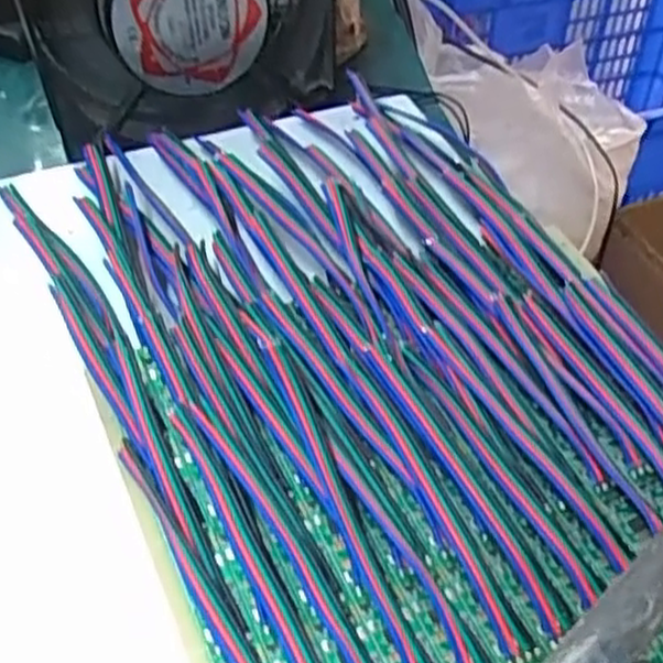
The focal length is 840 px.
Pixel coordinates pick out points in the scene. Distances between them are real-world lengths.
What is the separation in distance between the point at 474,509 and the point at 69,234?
0.17 m

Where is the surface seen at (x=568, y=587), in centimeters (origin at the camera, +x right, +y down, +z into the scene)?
(6.0, 6.4, 20.0)

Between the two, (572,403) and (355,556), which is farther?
(572,403)

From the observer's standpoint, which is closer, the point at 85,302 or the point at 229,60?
the point at 85,302

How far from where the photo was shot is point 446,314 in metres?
0.25

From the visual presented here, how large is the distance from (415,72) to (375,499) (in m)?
0.28

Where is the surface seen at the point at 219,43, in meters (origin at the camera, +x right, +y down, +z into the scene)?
(-0.043, -0.113, 0.353)

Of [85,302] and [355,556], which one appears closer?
[355,556]

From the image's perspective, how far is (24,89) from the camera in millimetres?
408

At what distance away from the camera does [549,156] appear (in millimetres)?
649

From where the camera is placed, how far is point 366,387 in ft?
0.78

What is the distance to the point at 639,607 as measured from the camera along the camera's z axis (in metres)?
0.15

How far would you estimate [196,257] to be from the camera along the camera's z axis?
27.6 centimetres

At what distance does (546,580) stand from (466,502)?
1.17 inches

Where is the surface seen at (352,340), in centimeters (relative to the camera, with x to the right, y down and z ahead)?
(0.7, 0.4, 24.6)

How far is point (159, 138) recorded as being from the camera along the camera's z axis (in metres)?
0.32

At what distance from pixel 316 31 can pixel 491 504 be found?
24.0cm

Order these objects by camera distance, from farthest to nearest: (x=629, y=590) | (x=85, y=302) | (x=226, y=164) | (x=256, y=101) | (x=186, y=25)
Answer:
(x=256, y=101), (x=186, y=25), (x=226, y=164), (x=85, y=302), (x=629, y=590)

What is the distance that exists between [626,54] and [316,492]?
151.7 cm

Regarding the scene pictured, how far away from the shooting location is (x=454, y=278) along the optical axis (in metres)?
0.27

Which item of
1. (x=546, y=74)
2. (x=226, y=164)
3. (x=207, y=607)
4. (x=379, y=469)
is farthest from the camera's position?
(x=546, y=74)

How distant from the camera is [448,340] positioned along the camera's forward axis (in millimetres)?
247

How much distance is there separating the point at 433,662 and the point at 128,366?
120mm
